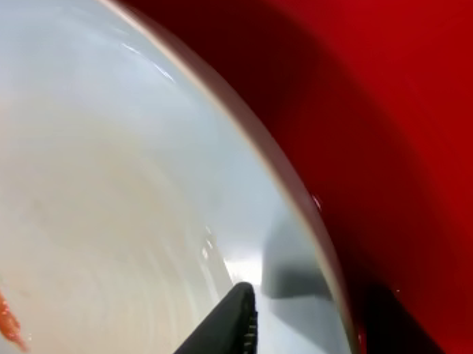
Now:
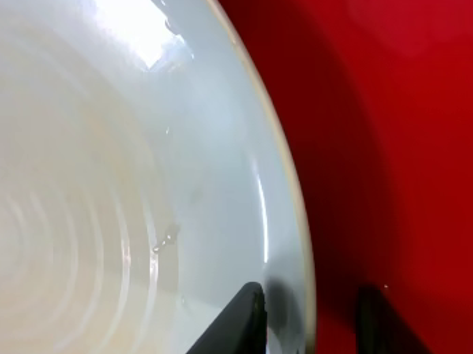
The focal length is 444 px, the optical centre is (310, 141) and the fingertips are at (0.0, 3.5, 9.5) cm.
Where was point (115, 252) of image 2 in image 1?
[169, 268]
